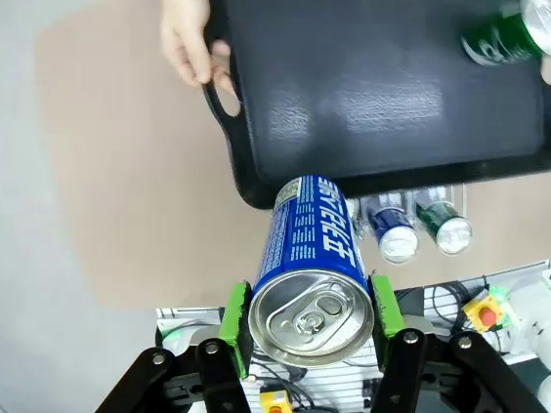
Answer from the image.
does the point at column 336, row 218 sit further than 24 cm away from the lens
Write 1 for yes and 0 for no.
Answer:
0
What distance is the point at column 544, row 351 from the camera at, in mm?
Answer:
542 mm.
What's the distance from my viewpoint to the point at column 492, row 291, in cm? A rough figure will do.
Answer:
73 cm.
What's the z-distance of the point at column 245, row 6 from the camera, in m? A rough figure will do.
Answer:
0.35 m.
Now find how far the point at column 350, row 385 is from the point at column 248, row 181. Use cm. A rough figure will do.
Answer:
73 cm.
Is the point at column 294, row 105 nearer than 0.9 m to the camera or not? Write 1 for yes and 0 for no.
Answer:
1
